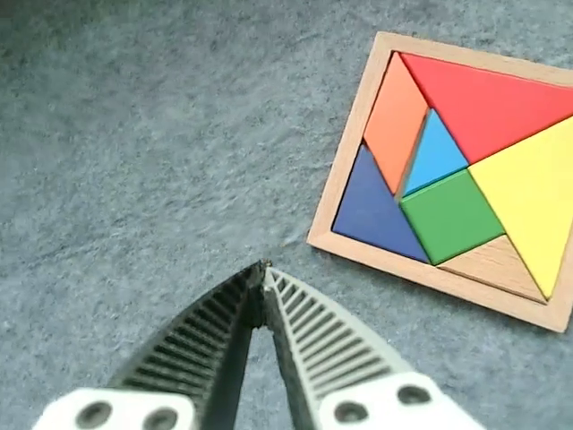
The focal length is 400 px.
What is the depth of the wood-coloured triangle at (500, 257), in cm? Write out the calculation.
Real size ≈ 2.3 cm
Opposite edges: (491, 285), (507, 237)
Size in pixels = √((507 - 491)² + (285 - 237)²) = 51 px
Distance = focal length × real size / size in pixels = 400 × 2.3 / 51 = 18.0 cm
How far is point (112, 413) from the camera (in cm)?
7.1
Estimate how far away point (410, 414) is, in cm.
7.1
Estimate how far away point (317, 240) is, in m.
0.204
